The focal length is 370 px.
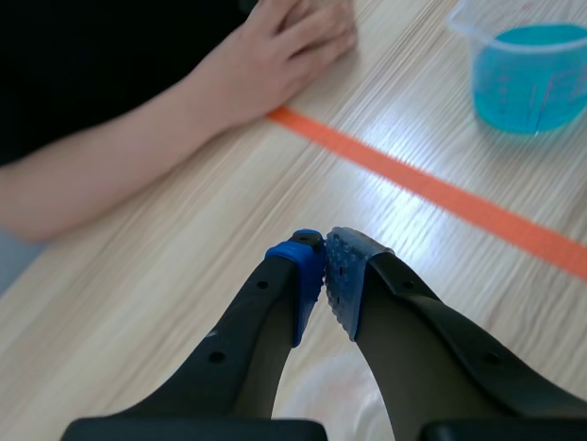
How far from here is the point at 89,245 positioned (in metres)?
0.392

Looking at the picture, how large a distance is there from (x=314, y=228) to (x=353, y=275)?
19.2 cm

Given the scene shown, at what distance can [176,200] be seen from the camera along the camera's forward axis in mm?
372

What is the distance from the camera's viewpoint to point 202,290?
31.2cm

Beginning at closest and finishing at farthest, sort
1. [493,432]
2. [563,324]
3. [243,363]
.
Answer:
[493,432], [243,363], [563,324]

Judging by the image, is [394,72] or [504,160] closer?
[504,160]

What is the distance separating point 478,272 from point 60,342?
36.7 cm

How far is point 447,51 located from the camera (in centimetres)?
32.5

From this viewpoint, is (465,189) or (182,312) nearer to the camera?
(465,189)

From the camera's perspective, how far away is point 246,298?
0.085 m

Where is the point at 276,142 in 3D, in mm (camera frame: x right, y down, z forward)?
(-17, -74, 355)

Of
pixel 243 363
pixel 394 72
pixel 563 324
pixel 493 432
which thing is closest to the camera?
pixel 493 432

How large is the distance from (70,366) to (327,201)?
0.896 ft

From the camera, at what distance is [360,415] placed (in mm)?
226

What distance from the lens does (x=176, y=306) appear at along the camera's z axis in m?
0.315

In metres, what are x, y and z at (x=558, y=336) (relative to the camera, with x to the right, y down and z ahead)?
(0.149, 0.066, 0.205)

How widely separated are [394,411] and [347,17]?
35.0 centimetres

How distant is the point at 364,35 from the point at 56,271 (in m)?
0.405

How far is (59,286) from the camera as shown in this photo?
381mm

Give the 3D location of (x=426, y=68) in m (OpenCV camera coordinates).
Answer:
(0.116, -0.133, 0.326)

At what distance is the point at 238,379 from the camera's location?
62 mm

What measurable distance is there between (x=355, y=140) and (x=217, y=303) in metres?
0.179
